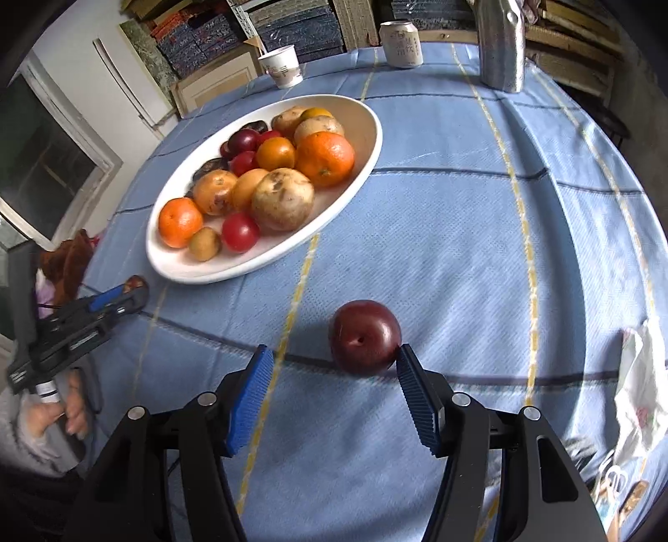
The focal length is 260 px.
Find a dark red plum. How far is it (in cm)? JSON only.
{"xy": [364, 342], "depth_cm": 11.6}
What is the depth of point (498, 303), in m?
0.133
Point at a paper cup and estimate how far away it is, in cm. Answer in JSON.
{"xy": [282, 67], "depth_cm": 34.2}
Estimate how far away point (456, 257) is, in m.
0.153
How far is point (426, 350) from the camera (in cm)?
13.6
